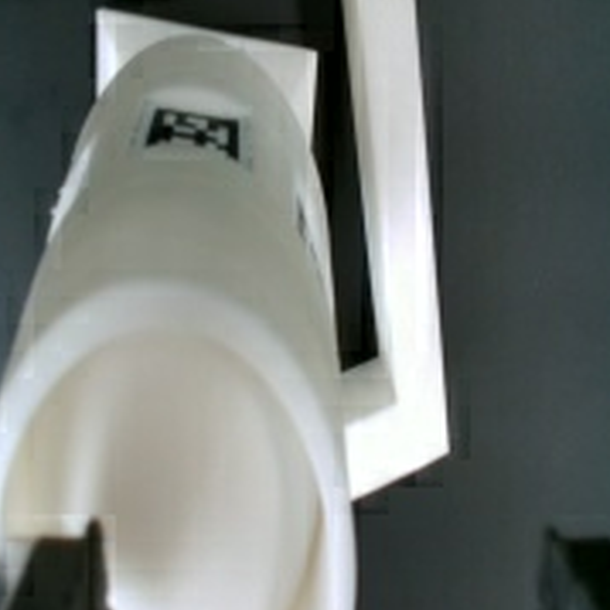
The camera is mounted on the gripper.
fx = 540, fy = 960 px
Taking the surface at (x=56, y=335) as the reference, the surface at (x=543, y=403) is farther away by 184 mm.
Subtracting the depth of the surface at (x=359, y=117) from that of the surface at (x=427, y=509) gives 55 mm.
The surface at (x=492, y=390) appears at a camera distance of 262 mm.
